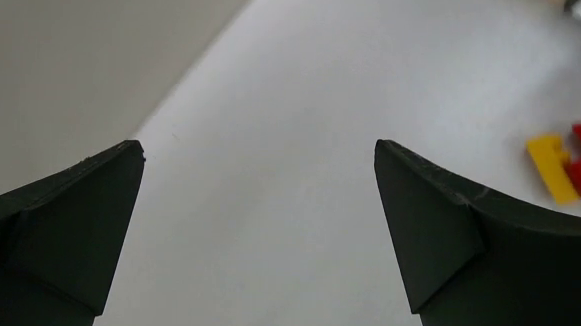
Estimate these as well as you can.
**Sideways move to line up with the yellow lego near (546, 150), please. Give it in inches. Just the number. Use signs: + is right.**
10.6

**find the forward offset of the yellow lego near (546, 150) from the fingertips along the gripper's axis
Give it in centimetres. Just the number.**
11.6

